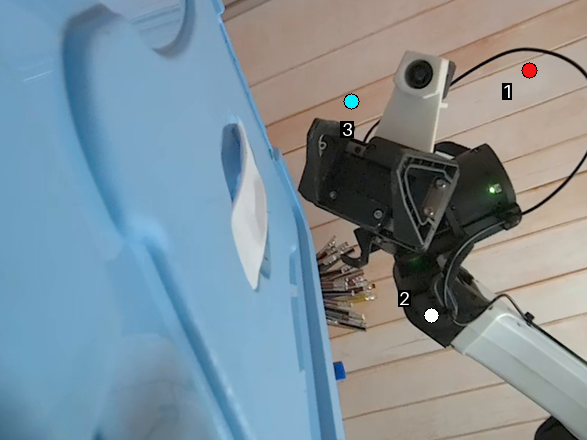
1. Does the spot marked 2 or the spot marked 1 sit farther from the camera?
I think the spot marked 1.
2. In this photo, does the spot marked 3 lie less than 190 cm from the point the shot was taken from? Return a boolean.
true
